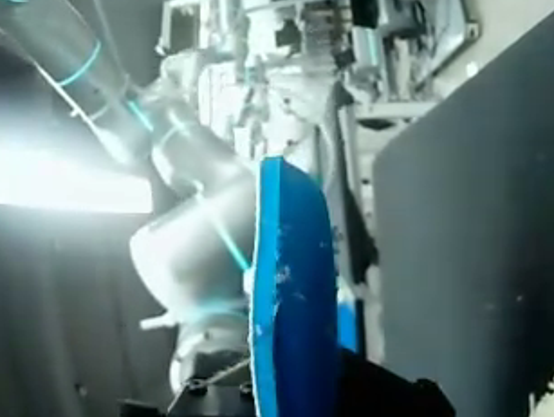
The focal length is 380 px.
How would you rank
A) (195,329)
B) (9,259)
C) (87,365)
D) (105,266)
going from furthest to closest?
(105,266), (87,365), (9,259), (195,329)

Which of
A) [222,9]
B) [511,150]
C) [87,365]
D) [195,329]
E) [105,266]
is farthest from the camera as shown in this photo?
[105,266]

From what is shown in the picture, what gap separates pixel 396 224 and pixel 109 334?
3.74 metres

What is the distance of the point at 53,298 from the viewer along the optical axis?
2.78m

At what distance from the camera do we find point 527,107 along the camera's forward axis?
0.564 feet

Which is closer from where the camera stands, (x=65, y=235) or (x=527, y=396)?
(x=527, y=396)

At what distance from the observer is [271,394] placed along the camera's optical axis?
66mm

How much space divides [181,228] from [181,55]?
3.839 feet

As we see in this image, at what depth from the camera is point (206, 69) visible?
1449mm

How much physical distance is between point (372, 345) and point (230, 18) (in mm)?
1549

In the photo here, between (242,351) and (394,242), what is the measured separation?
1.059 feet

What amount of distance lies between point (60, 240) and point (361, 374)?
3439 mm

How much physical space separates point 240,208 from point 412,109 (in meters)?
1.08

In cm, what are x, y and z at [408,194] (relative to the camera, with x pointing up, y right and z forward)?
(1.8, 16.1, 44.7)

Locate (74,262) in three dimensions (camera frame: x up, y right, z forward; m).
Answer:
(-0.482, -1.849, 3.110)

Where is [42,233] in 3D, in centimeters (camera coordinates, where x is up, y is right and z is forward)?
(-19.9, -193.9, 271.3)

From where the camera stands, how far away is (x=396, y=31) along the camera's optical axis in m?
1.99

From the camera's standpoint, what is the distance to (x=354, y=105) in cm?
126.8

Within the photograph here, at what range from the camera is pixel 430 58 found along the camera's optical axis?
1.88m

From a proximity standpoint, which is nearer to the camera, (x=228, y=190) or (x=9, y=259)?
(x=228, y=190)

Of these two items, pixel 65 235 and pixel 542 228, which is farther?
pixel 65 235

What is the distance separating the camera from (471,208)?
26.3 cm

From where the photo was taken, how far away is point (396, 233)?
52.5cm
